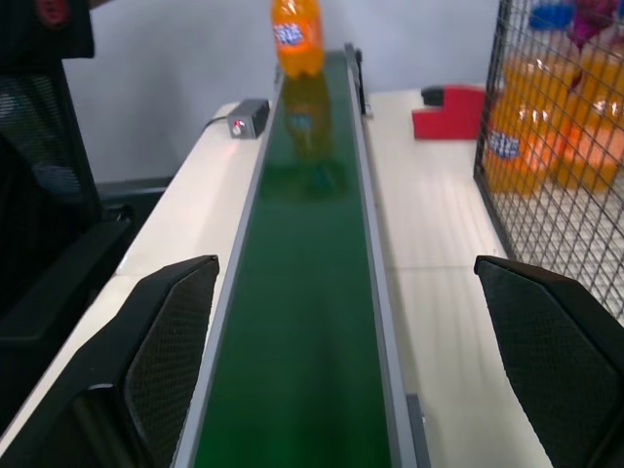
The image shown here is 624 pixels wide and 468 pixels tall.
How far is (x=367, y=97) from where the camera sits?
62.2cm

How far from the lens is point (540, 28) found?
29.4 cm

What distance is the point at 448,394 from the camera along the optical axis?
240 mm

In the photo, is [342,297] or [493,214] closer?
[342,297]

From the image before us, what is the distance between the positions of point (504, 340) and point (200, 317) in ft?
0.232

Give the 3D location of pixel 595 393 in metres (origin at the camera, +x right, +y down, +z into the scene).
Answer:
(0.045, 0.025, 0.060)

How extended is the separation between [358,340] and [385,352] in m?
0.015

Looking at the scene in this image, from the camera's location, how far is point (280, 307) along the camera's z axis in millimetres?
214

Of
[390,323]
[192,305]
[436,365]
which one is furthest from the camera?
[436,365]

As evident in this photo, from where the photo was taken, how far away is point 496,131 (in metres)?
0.359

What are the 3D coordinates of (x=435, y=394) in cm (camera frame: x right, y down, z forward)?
(7.7, 10.0, 24.0)

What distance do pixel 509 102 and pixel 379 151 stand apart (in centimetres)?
17.5

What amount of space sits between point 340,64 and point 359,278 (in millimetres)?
419

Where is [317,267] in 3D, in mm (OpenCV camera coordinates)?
(3, 20, 236)

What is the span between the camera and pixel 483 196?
1.265ft

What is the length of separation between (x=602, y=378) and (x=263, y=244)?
0.706 ft

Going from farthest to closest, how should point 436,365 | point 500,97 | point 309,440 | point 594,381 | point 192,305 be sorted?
point 500,97 > point 436,365 > point 309,440 > point 192,305 > point 594,381

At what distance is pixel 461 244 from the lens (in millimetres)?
342

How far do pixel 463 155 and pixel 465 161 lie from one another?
13 millimetres

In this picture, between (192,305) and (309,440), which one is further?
(309,440)

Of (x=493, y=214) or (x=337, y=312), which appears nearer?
(x=337, y=312)

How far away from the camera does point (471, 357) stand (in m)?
0.257

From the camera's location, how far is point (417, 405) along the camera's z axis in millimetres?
167
